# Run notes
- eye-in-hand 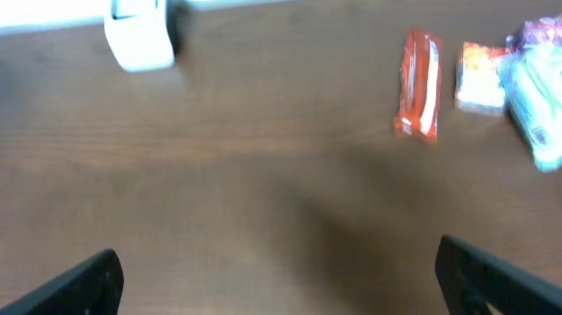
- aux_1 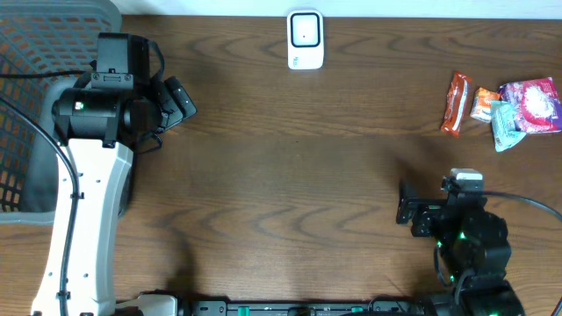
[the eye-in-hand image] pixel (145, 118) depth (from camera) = 41.0 cm.
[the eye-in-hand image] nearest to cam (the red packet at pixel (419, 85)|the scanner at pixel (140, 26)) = The red packet.
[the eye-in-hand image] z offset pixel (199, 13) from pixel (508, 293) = 47.5 cm.
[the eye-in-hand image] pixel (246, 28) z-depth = 49.9 cm.
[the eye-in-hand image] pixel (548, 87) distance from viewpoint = 29.9 cm.
